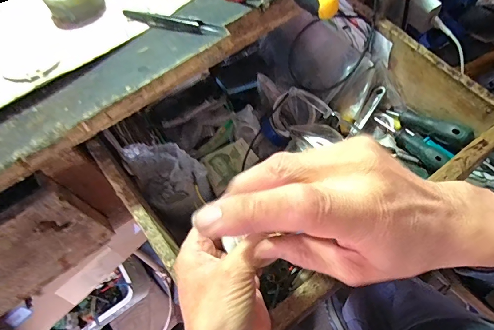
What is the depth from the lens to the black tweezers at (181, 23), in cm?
31.6
